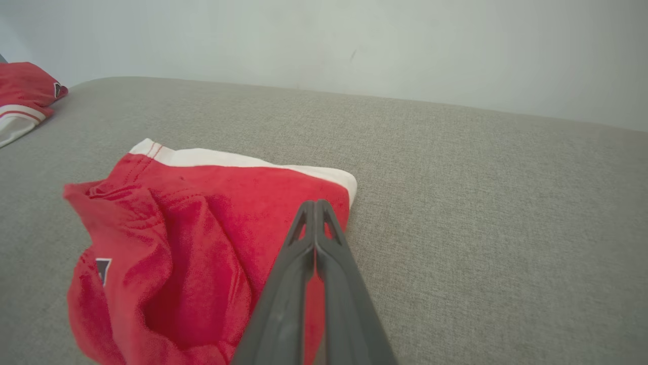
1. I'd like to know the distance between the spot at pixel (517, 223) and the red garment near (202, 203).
216mm.
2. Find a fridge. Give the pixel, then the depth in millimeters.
No fridge in this image.
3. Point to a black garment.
Not in view.
